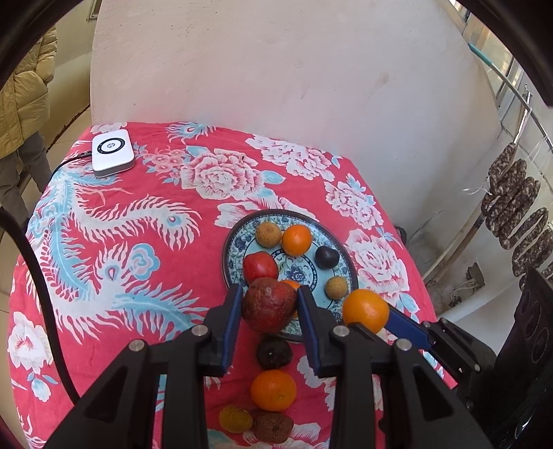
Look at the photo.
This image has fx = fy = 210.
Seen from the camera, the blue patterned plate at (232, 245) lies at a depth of 7.8 in.
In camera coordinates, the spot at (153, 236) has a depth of 7.2 in.
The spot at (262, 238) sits 8.1 in from the camera.
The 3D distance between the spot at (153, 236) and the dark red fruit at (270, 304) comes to 5.5 in.
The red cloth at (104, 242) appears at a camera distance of 6.2 in.
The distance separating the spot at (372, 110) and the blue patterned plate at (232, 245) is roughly 16.1 in.
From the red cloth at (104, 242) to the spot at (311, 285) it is 8.3 in.
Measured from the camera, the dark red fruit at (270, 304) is 4.3 in away.
